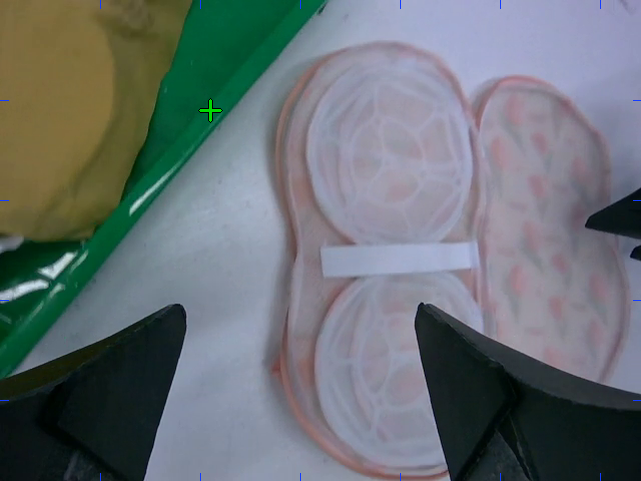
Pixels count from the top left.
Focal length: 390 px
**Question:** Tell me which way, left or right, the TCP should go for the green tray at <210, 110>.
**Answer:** I'm going with left.

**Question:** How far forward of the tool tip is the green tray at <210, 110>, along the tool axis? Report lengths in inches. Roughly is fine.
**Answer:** It's 4 inches.

